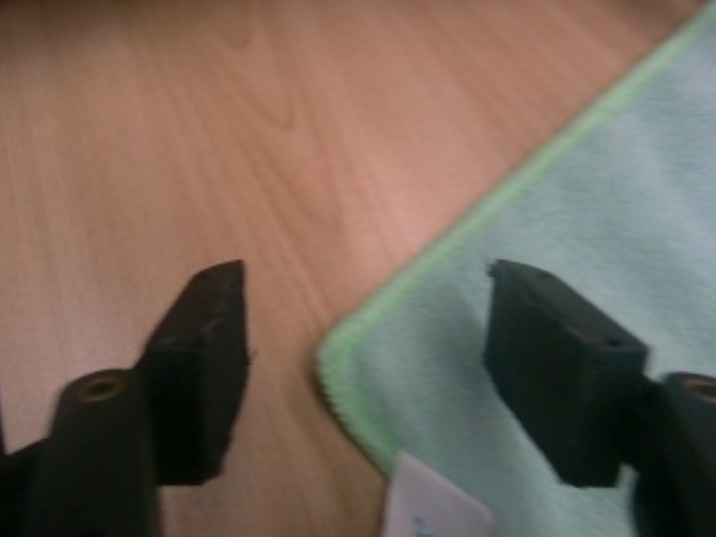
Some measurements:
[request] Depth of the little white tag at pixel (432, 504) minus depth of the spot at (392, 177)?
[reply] -3.4 centimetres
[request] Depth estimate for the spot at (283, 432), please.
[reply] 11.5 centimetres
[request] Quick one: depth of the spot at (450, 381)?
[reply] 11.9 centimetres
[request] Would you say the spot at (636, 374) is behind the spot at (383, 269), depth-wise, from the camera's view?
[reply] no
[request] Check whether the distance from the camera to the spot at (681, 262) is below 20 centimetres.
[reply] yes
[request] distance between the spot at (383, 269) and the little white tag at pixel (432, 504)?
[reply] 5.8 centimetres
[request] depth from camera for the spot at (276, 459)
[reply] 11.3 centimetres
